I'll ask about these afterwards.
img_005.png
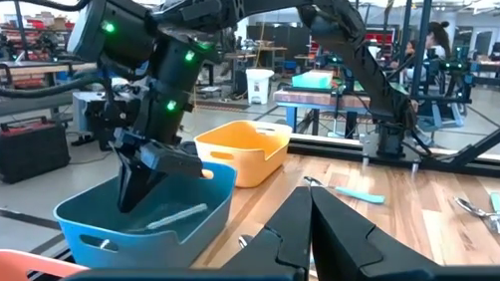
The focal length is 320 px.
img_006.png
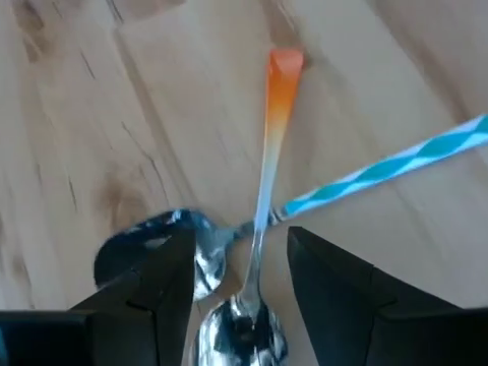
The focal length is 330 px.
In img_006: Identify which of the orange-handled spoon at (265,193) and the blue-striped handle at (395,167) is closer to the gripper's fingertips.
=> orange-handled spoon
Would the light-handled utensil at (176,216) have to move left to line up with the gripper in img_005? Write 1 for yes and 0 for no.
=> 0
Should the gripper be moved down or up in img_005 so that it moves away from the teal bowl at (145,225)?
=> up
